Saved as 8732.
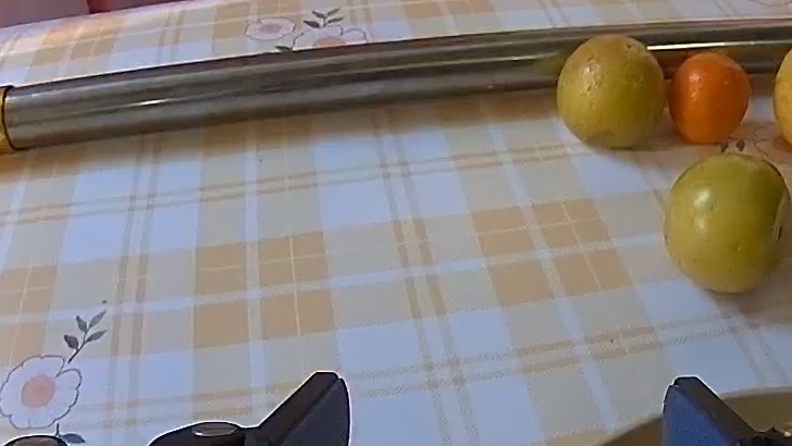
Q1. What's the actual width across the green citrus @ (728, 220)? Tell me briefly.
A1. The green citrus @ (728, 220): about 4.6 cm.

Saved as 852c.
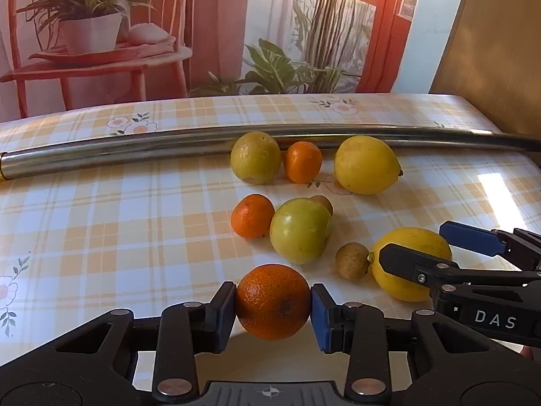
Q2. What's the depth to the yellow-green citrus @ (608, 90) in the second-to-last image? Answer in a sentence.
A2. I'd estimate 36.0 cm.

